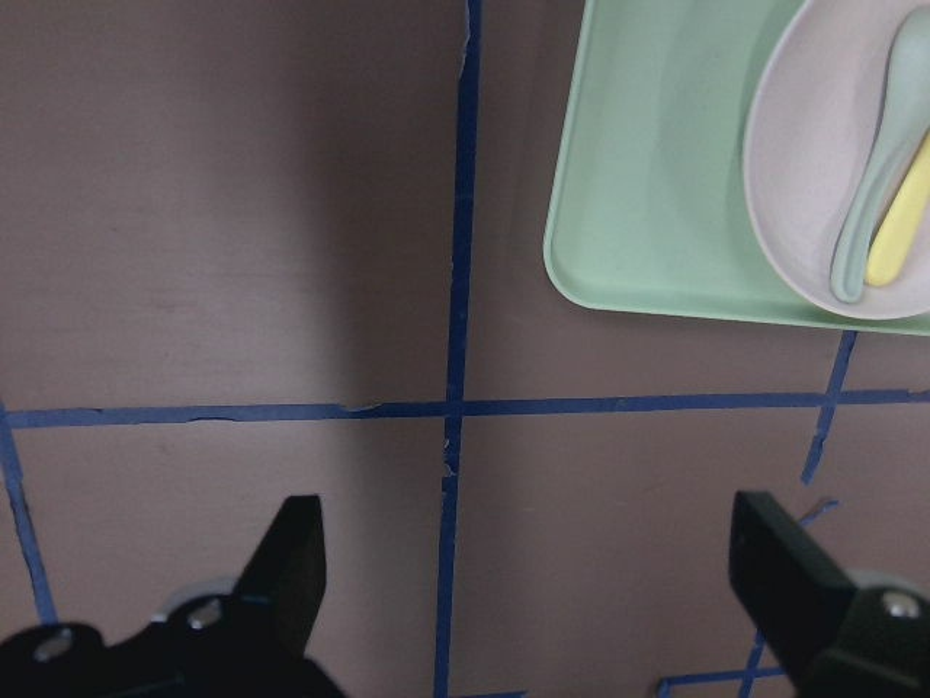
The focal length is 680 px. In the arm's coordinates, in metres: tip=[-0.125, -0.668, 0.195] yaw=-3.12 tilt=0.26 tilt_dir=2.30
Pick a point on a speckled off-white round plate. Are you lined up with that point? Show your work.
Speckled off-white round plate: at (815, 112)
Going straight down, the gripper lands at: (436, 264)
Gap right in the image ~ 0.200 m
Gap up in the image ~ 0.068 m
Image right, in the arm's axes = (cos(yaw), sin(yaw)) = (cos(-3.12), sin(-3.12)) = (-1.000, -0.022)
Image up, in the arm's axes = (-sin(yaw), cos(yaw)) = (0.022, -1.000)
Move = gap right * image right + gap up * image up = 0.200 * (-1.000, -0.022) + 0.068 * (0.022, -1.000) = (-0.199, -0.072) m
New position = tip + move = (-0.125, -0.668) + (-0.199, -0.072) = (-0.324, -0.740) m
Distance to move = sqrt((-0.199)**2 + (-0.072)**2) = 0.212 m
Lined up (within 0.02 m)? 0.212 >= 0.02, so no
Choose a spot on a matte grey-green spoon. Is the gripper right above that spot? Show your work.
Matte grey-green spoon: at (906, 115)
Going straight down, the gripper lands at: (436, 264)
Gap right in the image ~ 0.249 m
Gap up in the image ~ 0.065 m
Image right, in the arm's axes = (cos(yaw), sin(yaw)) = (cos(-3.12), sin(-3.12)) = (-1.000, -0.022)
Image up, in the arm's axes = (-sin(yaw), cos(yaw)) = (0.022, -1.000)
Move = gap right * image right + gap up * image up = 0.249 * (-1.000, -0.022) + 0.065 * (0.022, -1.000) = (-0.248, -0.070) m
New position = tip + move = (-0.125, -0.668) + (-0.248, -0.070) = (-0.373, -0.738) m
Distance to move = sqrt((-0.248)**2 + (-0.070)**2) = 0.258 m
Lined up (within 0.02 m)? 0.258 >= 0.02, so no
